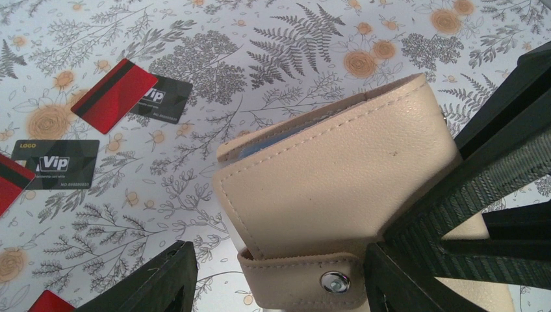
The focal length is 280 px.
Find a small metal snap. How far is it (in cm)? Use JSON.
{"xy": [335, 282], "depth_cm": 9.6}
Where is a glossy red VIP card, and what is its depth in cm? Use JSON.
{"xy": [127, 82], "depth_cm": 32.3}
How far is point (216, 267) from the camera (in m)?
0.265
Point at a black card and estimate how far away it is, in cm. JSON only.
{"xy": [60, 160], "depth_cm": 28.9}
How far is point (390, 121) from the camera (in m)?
0.082
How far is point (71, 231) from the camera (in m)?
0.267
